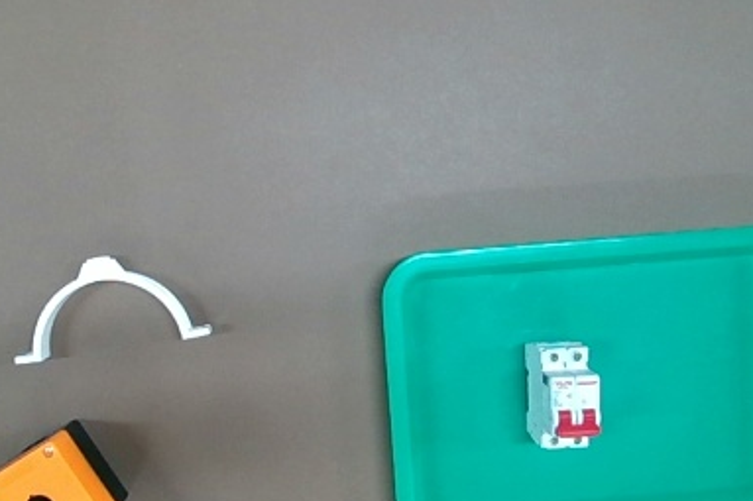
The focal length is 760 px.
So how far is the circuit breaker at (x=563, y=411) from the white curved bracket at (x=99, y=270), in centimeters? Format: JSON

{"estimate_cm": 35.7}

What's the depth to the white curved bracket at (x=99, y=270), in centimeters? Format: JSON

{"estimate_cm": 57.7}

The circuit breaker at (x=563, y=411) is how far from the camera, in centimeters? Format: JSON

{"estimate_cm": 54.0}

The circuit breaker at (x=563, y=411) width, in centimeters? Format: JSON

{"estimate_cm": 5.3}

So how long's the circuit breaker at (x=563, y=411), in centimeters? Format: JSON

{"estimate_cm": 7.5}

